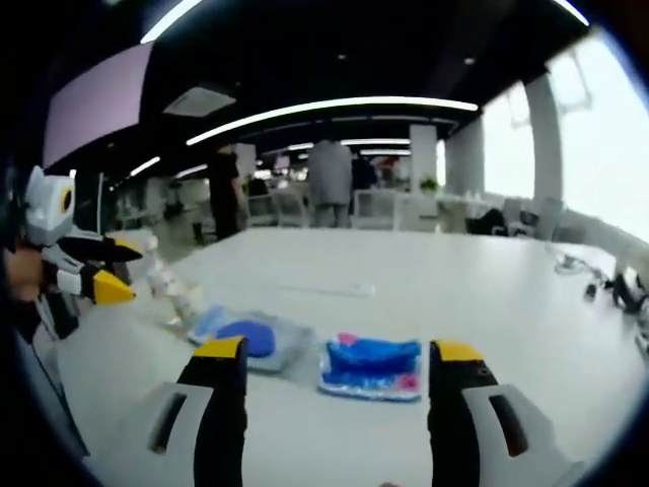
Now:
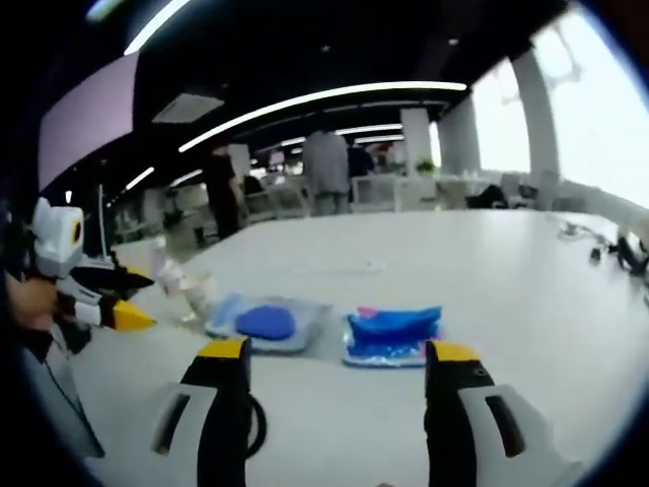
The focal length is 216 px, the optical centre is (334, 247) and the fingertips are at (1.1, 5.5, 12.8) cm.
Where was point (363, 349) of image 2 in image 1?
[339, 377]
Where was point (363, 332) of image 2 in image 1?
[341, 360]
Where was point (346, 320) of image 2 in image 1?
[325, 346]
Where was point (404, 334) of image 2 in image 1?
[381, 366]
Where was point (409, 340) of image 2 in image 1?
[386, 373]
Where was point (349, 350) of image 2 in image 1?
[324, 377]
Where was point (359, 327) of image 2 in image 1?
[337, 354]
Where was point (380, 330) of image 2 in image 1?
[358, 360]
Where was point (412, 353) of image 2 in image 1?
[388, 386]
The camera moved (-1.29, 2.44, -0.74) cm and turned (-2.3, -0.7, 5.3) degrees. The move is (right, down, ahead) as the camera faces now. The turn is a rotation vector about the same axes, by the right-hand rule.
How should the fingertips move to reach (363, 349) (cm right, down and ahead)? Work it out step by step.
Match in image 1: (339, 377)
Lens distortion: too large to triangulate
Estimated depth ≈ 25.1 cm
Right of the camera ≈ 3.7 cm
Down from the camera ≈ 13.0 cm
From the fingertips = (right, down, depth) - fingertips = (3.7, 13.0, 25.1) - (1.1, 5.5, 12.8) = (2.6, 7.5, 12.3) cm
Would closing now pinch that exact spot? no
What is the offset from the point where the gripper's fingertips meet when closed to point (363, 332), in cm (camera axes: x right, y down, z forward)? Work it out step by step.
Match in image 1: (341, 360)
Lens distortion: too large to triangulate
Estimated depth ≈ 25.8 cm
Right of the camera ≈ 3.7 cm
Down from the camera ≈ 10.8 cm
From the fingertips = (right, down, depth) - fingertips = (3.7, 10.8, 25.8) - (1.1, 5.5, 12.8) = (2.6, 5.3, 13.0) cm
Would closing now pinch that exact spot? no
